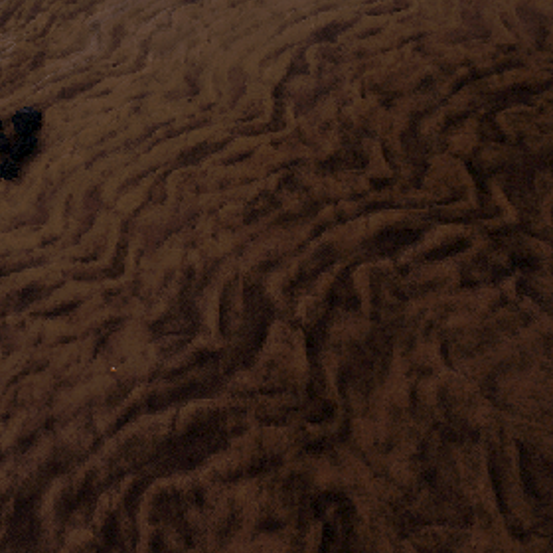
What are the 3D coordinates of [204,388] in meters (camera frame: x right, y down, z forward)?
(-0.34, 0.49, 2.88)

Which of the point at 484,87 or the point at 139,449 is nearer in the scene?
the point at 139,449

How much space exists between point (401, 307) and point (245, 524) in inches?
46.4

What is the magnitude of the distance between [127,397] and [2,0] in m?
5.35

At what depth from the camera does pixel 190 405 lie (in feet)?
9.08

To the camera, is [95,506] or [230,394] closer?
[95,506]

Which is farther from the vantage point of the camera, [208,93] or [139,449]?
[208,93]

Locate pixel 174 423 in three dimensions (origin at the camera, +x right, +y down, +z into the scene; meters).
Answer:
(-0.45, 0.61, 2.74)

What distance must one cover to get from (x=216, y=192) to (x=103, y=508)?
187 centimetres

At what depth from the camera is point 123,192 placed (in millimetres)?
3850

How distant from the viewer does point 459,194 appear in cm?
341

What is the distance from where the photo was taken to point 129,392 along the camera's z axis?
291 cm

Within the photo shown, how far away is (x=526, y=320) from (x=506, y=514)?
0.85 metres

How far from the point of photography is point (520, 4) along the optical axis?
14.1ft

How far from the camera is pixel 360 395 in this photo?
8.98 feet

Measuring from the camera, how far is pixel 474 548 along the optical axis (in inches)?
89.8

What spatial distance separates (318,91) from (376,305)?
175 cm

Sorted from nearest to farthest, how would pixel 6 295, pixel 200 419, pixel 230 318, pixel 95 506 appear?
pixel 95 506 → pixel 200 419 → pixel 230 318 → pixel 6 295

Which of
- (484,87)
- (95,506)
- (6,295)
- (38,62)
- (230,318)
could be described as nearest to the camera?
(95,506)

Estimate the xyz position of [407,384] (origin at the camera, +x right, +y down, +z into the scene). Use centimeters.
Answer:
(52, 42, 272)

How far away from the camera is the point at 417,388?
8.88 feet

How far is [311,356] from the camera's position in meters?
2.90

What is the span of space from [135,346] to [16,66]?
332 cm
